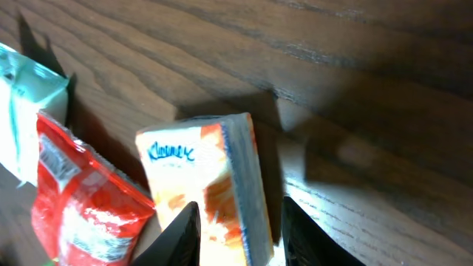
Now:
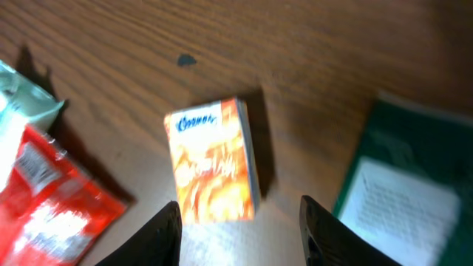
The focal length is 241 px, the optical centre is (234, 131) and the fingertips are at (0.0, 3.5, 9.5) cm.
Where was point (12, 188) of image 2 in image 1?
[41, 185]
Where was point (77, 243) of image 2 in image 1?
[117, 244]
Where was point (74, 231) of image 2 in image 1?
[111, 231]
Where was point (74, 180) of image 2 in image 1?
[97, 173]
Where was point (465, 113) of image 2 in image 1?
out of view
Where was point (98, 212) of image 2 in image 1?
[131, 208]
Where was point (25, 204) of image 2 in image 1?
[55, 202]
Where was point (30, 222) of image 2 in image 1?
[64, 222]
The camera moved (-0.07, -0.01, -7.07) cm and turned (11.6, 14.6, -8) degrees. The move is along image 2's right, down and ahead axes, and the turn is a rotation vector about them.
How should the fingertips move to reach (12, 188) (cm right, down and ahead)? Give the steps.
In image 1: (41, 185)
Lens distortion: small
With the camera's turn undone = (41, 185) rotated by (-11.6, -14.6, 8) degrees = (-124, 222)
Parallax in x = -124 − 12 = -136 px
Pixels from centre = -124 − 234 = -358 px
Depth = (focal length × move right − pixels from centre × move ahead) / parallax = (241 × (-0.07) − (-358) × (-7.07)) / (-136) = (-16.87 − 2531.06) / (-136) = -2547.93 / (-136) = 18.7 cm
Right of the camera ≈ -17.4 cm
Down from the camera ≈ 4.4 cm
Offset = (right, down, depth) − fingertips = (-17.4, 4.4, 18.7) − (0.0, 3.5, 9.5) = (-17.4, 0.9, 9.2) cm
If I closed now, would that point be between the fingertips? no
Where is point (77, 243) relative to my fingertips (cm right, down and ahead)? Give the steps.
In image 1: (117, 244)
Lens distortion: small
With the camera's turn undone = (117, 244) rotated by (-11.6, -14.6, 8) degrees = (-23, 314)
Parallax in x = -23 − 77 = -100 px
Pixels from centre = -23 − 234 = -257 px
Depth = (focal length × move right − pixels from centre × move ahead) / parallax = (241 × (-0.07) − (-257) × (-7.07)) / (-100) = (-16.87 − 1816.99) / (-100) = -1833.86 / (-100) = 18.3 cm
Right of the camera ≈ -12.1 cm
Down from the camera ≈ 8.7 cm
Offset = (right, down, depth) − fingertips = (-12.1, 8.7, 18.3) − (0.0, 3.5, 9.5) = (-12.1, 5.2, 8.8) cm
If I closed now, would that point be between the fingertips? no
